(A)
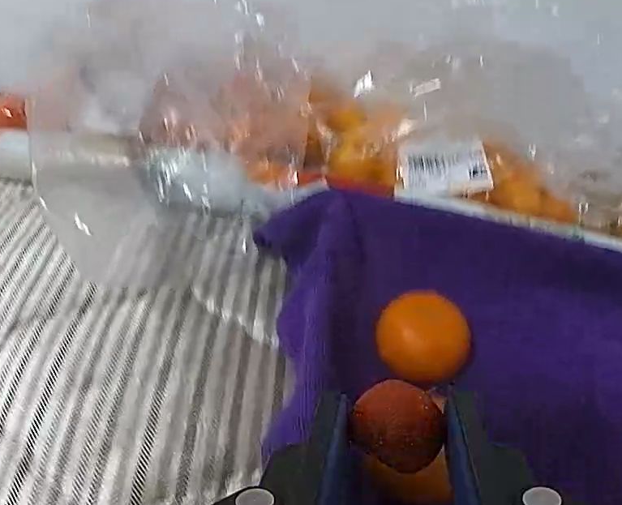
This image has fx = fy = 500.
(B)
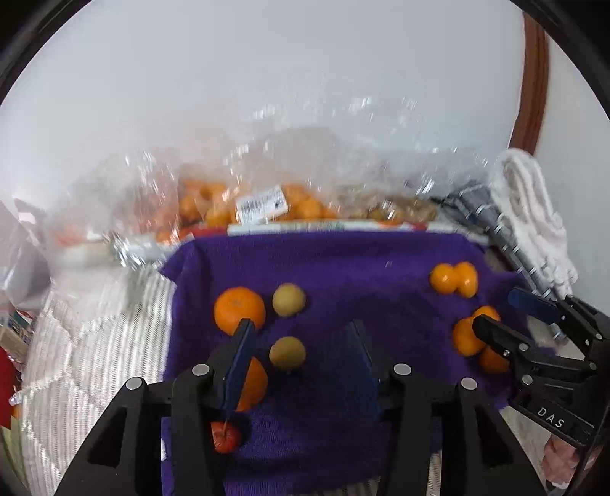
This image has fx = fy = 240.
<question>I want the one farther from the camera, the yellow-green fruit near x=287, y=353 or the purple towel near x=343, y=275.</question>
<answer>the purple towel</answer>
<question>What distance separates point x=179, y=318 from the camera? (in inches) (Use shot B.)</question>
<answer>It's roughly 5.8 inches from the lens.</answer>
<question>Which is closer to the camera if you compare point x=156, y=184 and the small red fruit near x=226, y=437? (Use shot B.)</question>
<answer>The small red fruit near x=226, y=437 sits closer.</answer>
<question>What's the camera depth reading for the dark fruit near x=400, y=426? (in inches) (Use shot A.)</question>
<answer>Roughly 4.3 inches from the viewpoint.</answer>
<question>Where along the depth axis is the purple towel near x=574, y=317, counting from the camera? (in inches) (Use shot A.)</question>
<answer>The depth is 9.8 inches.</answer>
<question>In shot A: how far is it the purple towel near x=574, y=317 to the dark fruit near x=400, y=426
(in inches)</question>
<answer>Roughly 7.4 inches.</answer>
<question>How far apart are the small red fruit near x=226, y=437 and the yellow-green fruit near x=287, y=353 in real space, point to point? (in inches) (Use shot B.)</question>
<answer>They're about 2.8 inches apart.</answer>
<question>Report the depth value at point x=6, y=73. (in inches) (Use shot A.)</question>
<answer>The camera is 14.6 inches from point x=6, y=73.</answer>
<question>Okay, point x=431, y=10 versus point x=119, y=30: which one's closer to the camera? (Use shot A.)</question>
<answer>point x=119, y=30</answer>
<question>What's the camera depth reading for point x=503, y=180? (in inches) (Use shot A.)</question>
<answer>11.9 inches, roughly.</answer>
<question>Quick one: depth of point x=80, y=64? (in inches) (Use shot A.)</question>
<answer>It's roughly 10.1 inches from the lens.</answer>
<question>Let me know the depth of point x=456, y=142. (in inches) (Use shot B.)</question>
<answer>About 12.3 inches.</answer>
